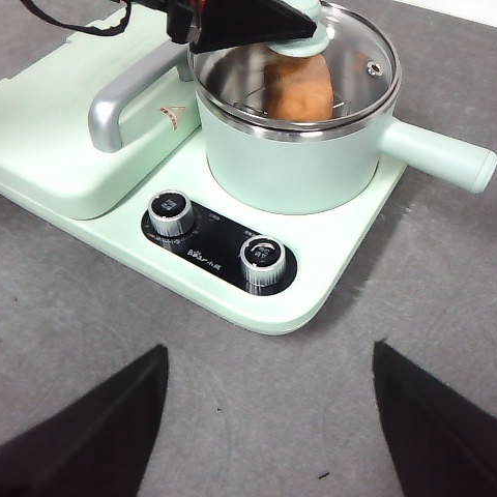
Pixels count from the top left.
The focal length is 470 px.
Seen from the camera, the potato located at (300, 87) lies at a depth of 35 centimeters.
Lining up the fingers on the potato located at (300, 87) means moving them 2 centimeters to the right and 6 centimeters up.
